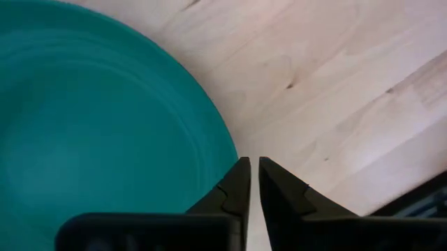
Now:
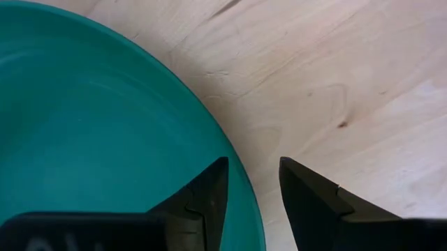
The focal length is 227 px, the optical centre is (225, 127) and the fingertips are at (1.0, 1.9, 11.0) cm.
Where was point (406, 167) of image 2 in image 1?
[334, 113]
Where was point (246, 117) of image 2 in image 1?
[221, 84]
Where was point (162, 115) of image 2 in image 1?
[154, 86]
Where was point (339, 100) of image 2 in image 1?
[285, 68]
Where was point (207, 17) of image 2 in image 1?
[183, 7]
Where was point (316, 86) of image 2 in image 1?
[269, 57]
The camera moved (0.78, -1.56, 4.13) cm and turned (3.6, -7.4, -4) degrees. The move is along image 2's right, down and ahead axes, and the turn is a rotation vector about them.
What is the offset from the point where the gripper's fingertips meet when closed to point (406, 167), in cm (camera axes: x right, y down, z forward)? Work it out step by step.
Match in image 1: (334, 113)
Lens distortion: small
With the camera's turn undone = (334, 113) rotated by (-3.6, 7.4, 4) degrees = (373, 136)
Shift in x = 373 - 406 = -33 px
Pixels from centre = 373 - 225 = 148 px
Depth = (focal length × move right - pixels from centre × move ahead) / shift = (227 × 0.78 - 148 × 4.13) / (-33) = (177.06 - 611.24) / (-33) = -434.18 / (-33) = 13.2 cm
Right of the camera ≈ 10.7 cm
Down from the camera ≈ 2.3 cm
From the fingertips = (right, down, depth) - fingertips = (10.7, 2.3, 13.2) - (1.0, 1.9, 11.0) = (9.7, 0.4, 2.2) cm
Is that point where the fingertips would close? no
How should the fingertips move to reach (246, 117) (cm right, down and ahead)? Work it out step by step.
Match in image 1: (221, 84)
Lens distortion: small
With the camera's turn undone = (221, 84) rotated by (-3.6, 7.4, 4) degrees = (253, 99)
Shift in y = 99 - 117 = -18 px
Pixels from centre = 99 - 127 = -28 px
Depth = (focal length × move down - pixels from centre × move ahead) / shift = (227 × (-1.56) - (-28) × 4.13) / (-18) = (-354.12 - (-115.64)) / (-18) = -238.48 / (-18) = 13.2 cm
Right of the camera = (x - centre x) × depth / focal length = (246 - 225) × 13.2 / 227 = 1.2 cm
Down from the camera = (y - centre y) × depth / focal length = (117 - 127) × 13.2 / 227 = -0.6 cm
From the fingertips = (right, down, depth) - fingertips = (1.2, -0.6, 13.2) - (1.0, 1.9, 11.0) = (0.2, -2.5, 2.2) cm
Is that point where the fingertips would close? no
